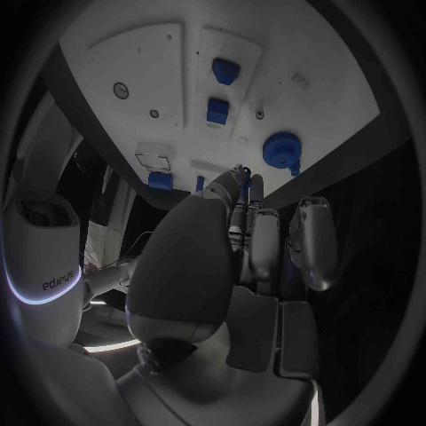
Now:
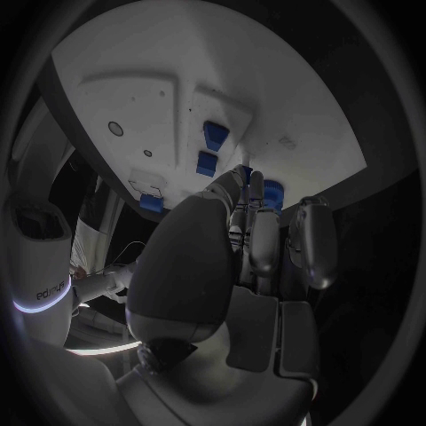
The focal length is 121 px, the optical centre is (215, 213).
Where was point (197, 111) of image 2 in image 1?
[205, 49]
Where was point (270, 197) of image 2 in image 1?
[287, 150]
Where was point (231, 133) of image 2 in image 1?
[241, 70]
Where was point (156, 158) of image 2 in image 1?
[163, 118]
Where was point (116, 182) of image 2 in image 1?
[123, 165]
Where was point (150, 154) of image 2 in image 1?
[157, 115]
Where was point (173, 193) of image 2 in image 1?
[182, 166]
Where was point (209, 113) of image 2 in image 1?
[218, 49]
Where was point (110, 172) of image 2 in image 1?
[116, 153]
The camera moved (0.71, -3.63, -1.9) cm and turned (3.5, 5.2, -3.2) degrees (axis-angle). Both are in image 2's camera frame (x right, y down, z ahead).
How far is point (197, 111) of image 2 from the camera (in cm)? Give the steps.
Same point in image 1: (205, 49)
Lens distortion: too large to triangulate
Depth by eye ~ 9.1 cm
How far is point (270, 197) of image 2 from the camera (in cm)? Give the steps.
Same point in image 1: (287, 150)
Lens distortion: too large to triangulate
Depth by eye ~ 17.7 cm
